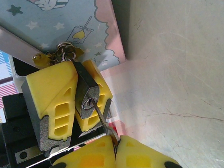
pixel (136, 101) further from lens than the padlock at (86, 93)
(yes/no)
Yes

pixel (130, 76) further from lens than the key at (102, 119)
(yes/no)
Yes

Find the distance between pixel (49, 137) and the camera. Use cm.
11.6 centimeters.

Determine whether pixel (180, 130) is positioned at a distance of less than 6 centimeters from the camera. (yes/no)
No

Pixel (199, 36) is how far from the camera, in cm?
It's about 7.8 centimeters away.

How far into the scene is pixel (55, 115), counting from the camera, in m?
0.106 meters from the camera.

